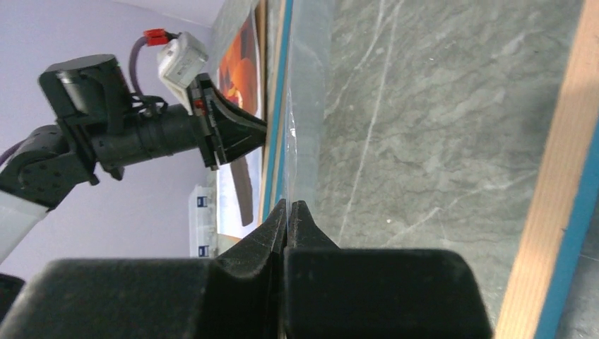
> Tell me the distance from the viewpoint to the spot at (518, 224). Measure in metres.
about 0.155 m
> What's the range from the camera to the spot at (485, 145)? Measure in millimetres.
about 171 mm
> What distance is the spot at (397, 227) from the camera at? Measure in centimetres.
about 22.7 cm
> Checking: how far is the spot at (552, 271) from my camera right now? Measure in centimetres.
about 14.1 cm
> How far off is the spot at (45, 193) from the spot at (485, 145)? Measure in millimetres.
about 406 mm
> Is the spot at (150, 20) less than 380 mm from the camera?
no
